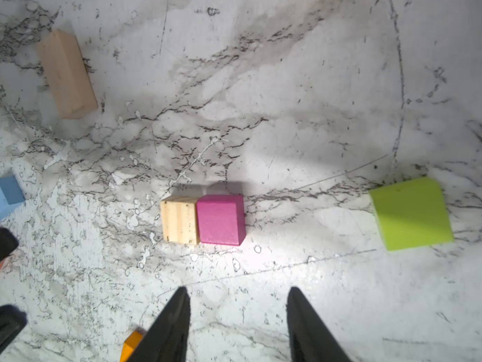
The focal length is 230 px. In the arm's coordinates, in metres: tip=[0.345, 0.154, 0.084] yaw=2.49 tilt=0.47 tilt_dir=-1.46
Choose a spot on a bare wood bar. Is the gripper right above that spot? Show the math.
Bare wood bar: at (66, 73)
Where the gripper would land: (270, 232)
Offset right in the picture: about -0.159 m
Offset up in the picture: about 0.109 m
Picture right, in the arm's axes = (cos(yaw), sin(yaw)) = (cos(2.49), sin(2.49)) = (-0.795, 0.606)
Picture up, in the arm's axes = (-sin(yaw), cos(yaw)) = (-0.606, -0.795)
Move = offset right * picture right + offset up * picture up = -0.159 * (-0.795, 0.606) + 0.109 * (-0.606, -0.795) = (0.060, -0.183) m
Target = tip + move = (0.345, 0.154) + (0.060, -0.183) = (0.405, -0.029) m
Length of the move = sqrt(0.060^2 + (-0.183)^2) = 0.193 m
Lined up (within 0.02 m)? 0.193 >= 0.02, so no
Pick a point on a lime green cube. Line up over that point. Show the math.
Lime green cube: at (410, 213)
Where the gripper would land: (270, 232)
Offset right in the picture: about 0.076 m
Offset up in the picture: about 0.025 m
Picture right, in the arm's axes = (cos(yaw), sin(yaw)) = (cos(2.49), sin(2.49)) = (-0.795, 0.606)
Picture up, in the arm's axes = (-sin(yaw), cos(yaw)) = (-0.606, -0.795)
Move = offset right * picture right + offset up * picture up = 0.076 * (-0.795, 0.606) + 0.025 * (-0.606, -0.795) = (-0.076, 0.026) m
Target = tip + move = (0.345, 0.154) + (-0.076, 0.026) = (0.269, 0.180) m
Length of the move = sqrt((-0.076)^2 + 0.026^2) = 0.080 m
Lined up already (within 0.02 m)? 0.080 >= 0.02, so no
